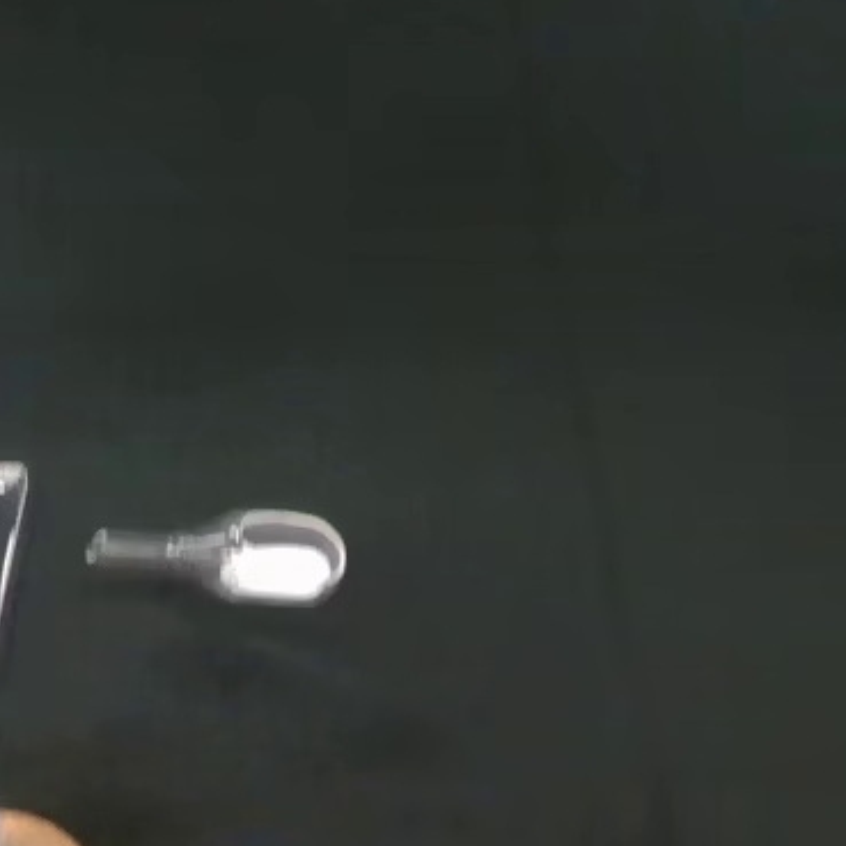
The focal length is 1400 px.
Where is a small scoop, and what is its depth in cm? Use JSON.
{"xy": [223, 558], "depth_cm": 57.8}
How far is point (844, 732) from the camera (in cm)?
54.8
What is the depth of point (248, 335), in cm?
68.7
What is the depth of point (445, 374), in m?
0.676
